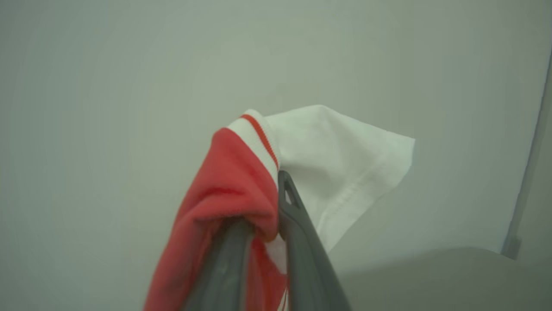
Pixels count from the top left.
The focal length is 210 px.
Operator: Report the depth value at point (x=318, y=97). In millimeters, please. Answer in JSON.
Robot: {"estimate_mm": 438}
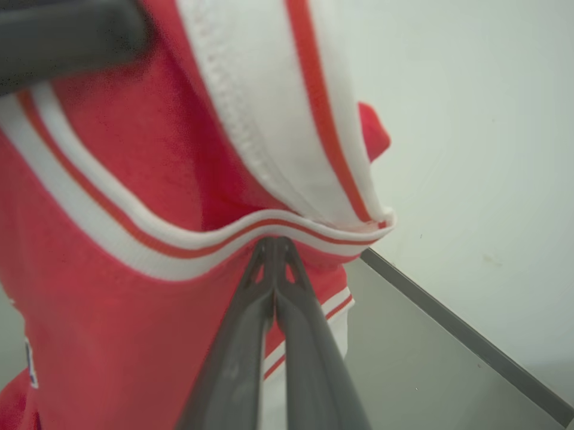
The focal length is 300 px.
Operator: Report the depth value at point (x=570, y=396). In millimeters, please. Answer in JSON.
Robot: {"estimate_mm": 444}
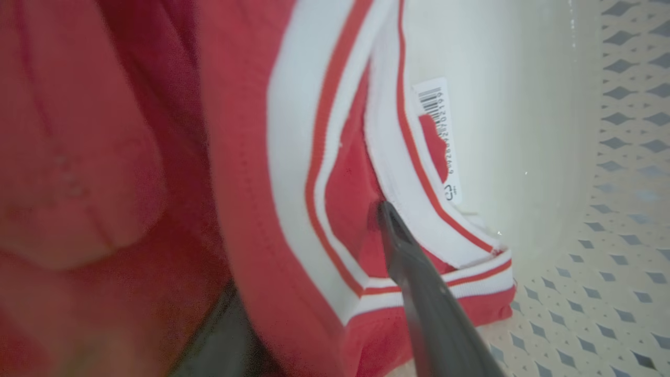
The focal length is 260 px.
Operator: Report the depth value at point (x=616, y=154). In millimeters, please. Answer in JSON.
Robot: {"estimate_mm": 124}
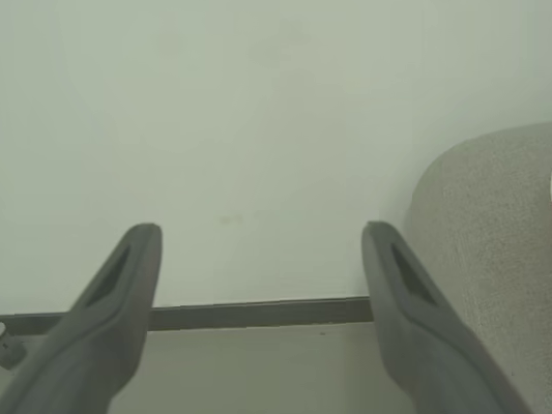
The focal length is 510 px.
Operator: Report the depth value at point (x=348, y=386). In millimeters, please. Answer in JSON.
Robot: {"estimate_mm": 686}
